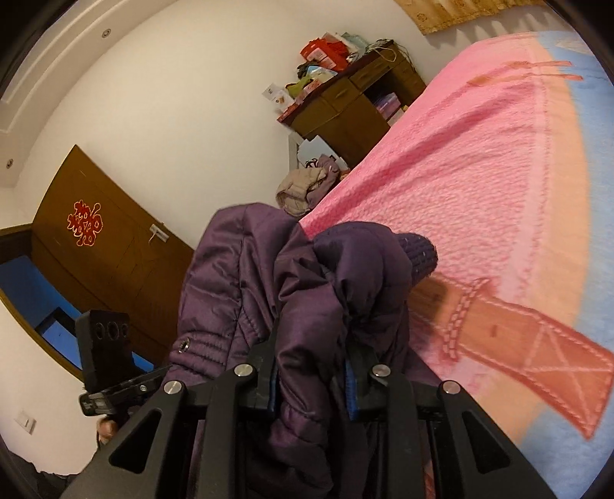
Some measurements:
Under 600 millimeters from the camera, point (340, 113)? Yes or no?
No.
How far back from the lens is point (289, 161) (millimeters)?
About 1662 millimeters.
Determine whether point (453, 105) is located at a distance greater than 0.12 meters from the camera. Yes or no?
Yes.
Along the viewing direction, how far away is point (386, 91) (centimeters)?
About 143.5 centimeters.
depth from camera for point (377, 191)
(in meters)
About 0.266 meters.
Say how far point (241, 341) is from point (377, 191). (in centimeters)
About 22.8 centimeters.
